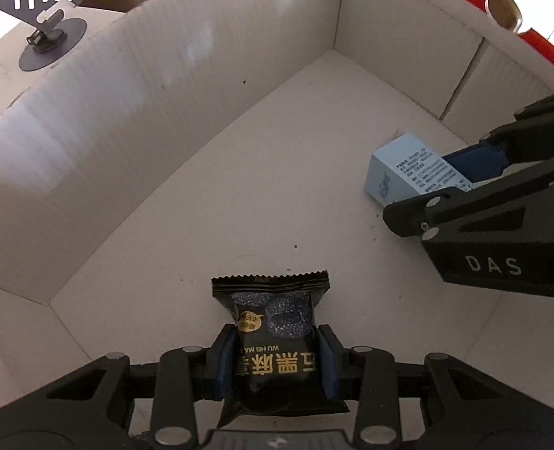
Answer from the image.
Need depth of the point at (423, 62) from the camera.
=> 20.0 centimeters.
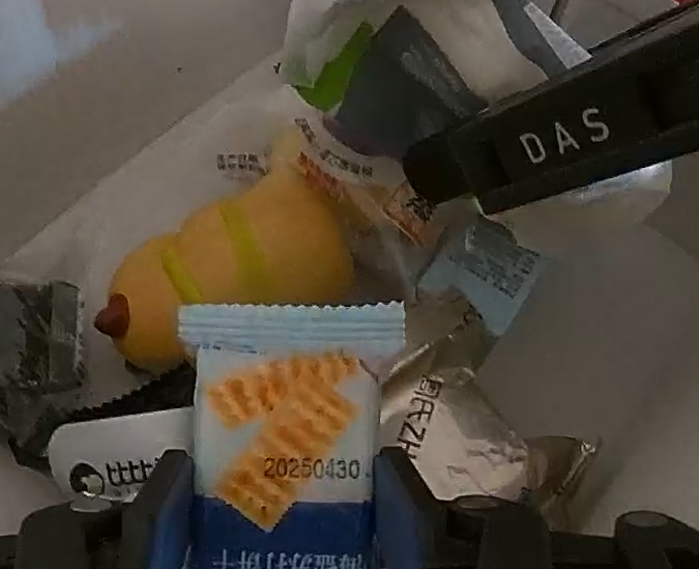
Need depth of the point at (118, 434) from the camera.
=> 17.8 centimeters.
